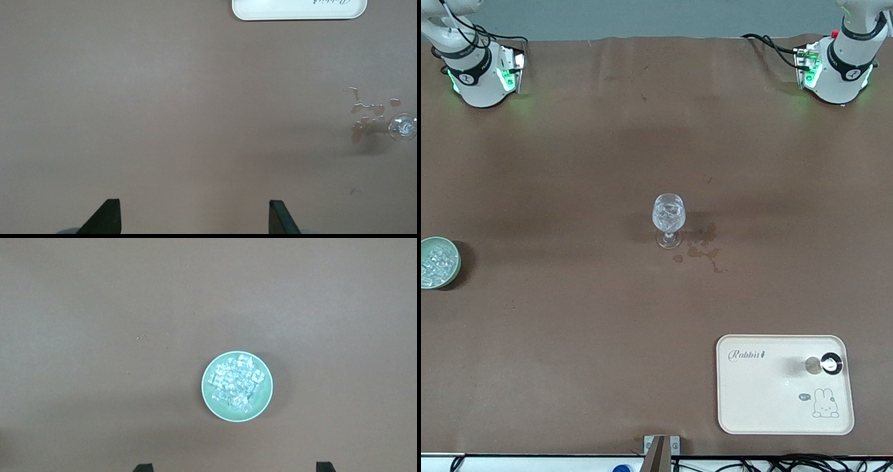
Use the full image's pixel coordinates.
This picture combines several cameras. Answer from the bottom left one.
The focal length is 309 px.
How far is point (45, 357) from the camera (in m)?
0.621
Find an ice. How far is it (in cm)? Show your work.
Position in the image: (238, 382)
Edges: (225, 403), (246, 355)
Size in the image = sqrt((246 - 225)^2 + (403 - 355)^2) = 52 px
Physical size: about 10.3 cm
Distance = focal length * physical size / size in the image = 309 * 10.3 / 52 = 61.2 cm
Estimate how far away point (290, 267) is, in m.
0.625
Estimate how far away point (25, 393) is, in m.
0.624
